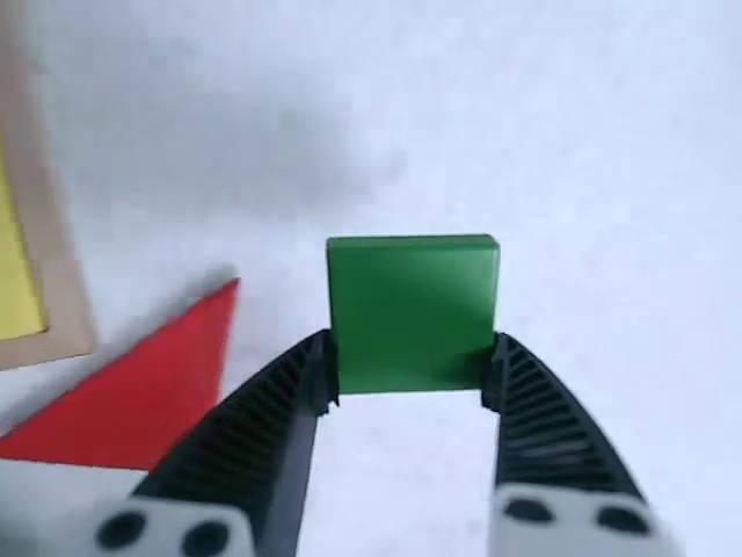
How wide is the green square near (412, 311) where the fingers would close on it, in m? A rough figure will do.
0.04

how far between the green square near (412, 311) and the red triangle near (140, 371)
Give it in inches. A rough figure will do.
4

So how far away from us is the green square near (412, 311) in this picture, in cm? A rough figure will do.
12

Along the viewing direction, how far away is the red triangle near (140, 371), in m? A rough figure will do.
0.16

